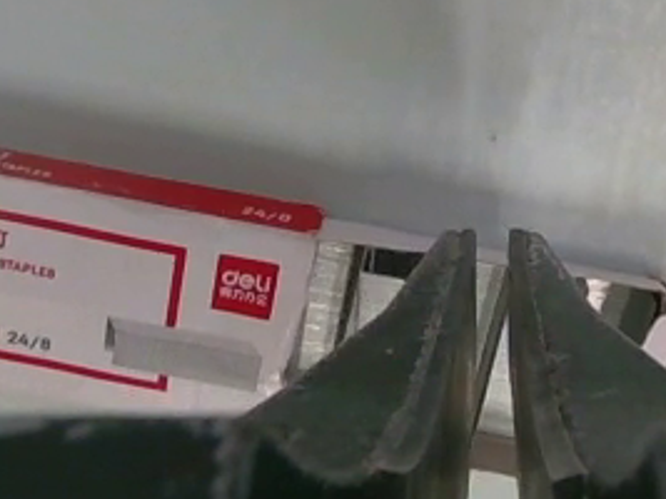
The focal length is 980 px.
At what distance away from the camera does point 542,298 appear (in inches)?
4.43

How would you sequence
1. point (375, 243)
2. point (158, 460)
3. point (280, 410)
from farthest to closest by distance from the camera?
point (375, 243), point (280, 410), point (158, 460)

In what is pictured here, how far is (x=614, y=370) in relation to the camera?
90 millimetres

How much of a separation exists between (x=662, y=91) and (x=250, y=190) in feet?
0.236

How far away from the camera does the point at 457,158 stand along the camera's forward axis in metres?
0.165

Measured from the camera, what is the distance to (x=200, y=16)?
0.527ft

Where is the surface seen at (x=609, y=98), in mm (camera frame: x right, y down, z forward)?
(46, -25, 158)

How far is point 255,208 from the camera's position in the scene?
0.541ft

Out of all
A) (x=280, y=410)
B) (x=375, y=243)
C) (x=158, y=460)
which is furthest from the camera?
(x=375, y=243)

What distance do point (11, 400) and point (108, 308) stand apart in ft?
0.114

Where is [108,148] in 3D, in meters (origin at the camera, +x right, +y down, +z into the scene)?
(-0.037, -0.017, 0.172)

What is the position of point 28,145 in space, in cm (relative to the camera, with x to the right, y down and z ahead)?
(-5.0, -1.8, 17.3)

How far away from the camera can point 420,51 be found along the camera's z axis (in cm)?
15.8

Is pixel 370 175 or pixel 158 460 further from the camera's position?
pixel 370 175

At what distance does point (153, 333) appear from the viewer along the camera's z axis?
17.2 cm

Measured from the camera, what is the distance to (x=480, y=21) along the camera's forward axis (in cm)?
15.5

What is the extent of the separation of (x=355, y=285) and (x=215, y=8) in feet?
0.167

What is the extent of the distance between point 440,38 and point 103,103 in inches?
2.25

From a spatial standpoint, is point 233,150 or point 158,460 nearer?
point 158,460

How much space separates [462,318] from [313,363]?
4.8cm

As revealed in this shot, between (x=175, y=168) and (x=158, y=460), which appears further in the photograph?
(x=175, y=168)

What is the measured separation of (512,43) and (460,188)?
0.027 metres

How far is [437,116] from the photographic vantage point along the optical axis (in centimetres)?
16.2
